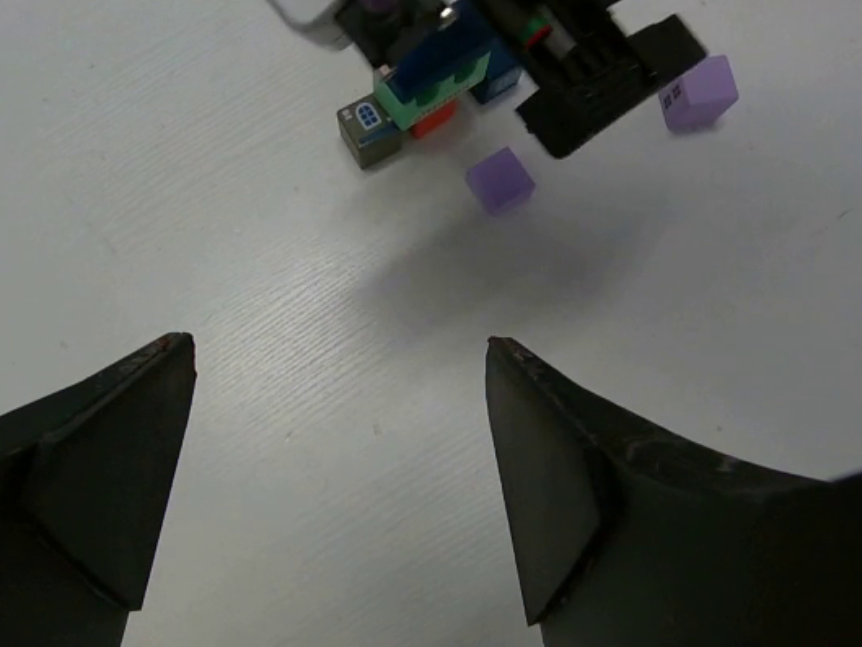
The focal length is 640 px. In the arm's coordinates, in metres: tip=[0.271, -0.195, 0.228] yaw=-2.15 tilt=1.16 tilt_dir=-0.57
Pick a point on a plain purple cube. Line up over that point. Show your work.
Plain purple cube: pixel (499, 181)
Spot straight below the gripper: (357, 415)
Offset right in the picture ≈ 0.081 m
Offset up in the picture ≈ 0.133 m
Picture right, in the arm's axes = (cos(yaw), sin(yaw)) = (cos(-2.15), sin(-2.15)) = (-0.547, -0.837)
Picture up, in the arm's axes = (-sin(yaw), cos(yaw)) = (0.837, -0.547)
Move = offset right × picture right + offset up × picture up = 0.081 × (-0.547, -0.837) + 0.133 × (0.837, -0.547) = (0.067, -0.141) m
Target = tip + move = (0.271, -0.195) + (0.067, -0.141) = (0.338, -0.336) m
Length of the move = √(0.067² + (-0.141)²) = 0.156 m
Already lined up (within 0.02 m)? 0.156 ≥ 0.02, so no
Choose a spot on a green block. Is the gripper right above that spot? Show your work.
Green block: pixel (471, 75)
Spot straight below the gripper: (357, 415)
Offset right in the picture ≈ 0.063 m
Offset up in the picture ≈ 0.182 m
Picture right, in the arm's axes = (cos(yaw), sin(yaw)) = (cos(-2.15), sin(-2.15)) = (-0.547, -0.837)
Picture up, in the arm's axes = (-sin(yaw), cos(yaw)) = (0.837, -0.547)
Move = offset right × picture right + offset up × picture up = 0.063 × (-0.547, -0.837) + 0.182 × (0.837, -0.547) = (0.118, -0.152) m
Target = tip + move = (0.271, -0.195) + (0.118, -0.152) = (0.389, -0.347) m
Length of the move = √(0.118² + (-0.152)²) = 0.192 m
Lined up (within 0.02 m)? 0.192 ≥ 0.02, so no
